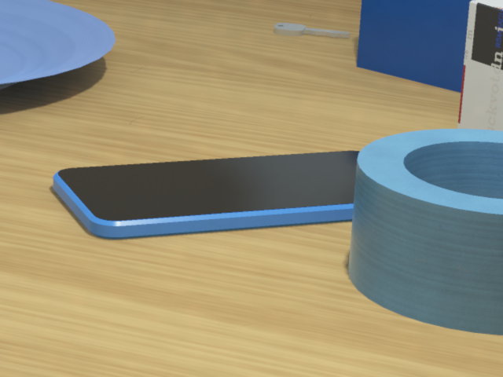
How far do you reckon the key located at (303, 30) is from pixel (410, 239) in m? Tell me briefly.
Around 0.460 metres.
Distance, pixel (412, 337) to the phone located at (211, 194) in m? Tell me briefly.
~0.152 metres
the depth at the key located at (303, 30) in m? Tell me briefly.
It's roughly 1.121 metres from the lens.
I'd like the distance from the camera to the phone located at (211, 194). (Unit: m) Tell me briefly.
Somewhere near 0.787 metres.
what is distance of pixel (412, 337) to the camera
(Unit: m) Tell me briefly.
The camera is 0.667 metres from pixel (412, 337).
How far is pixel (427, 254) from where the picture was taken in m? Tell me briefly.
Depth: 0.674 metres.
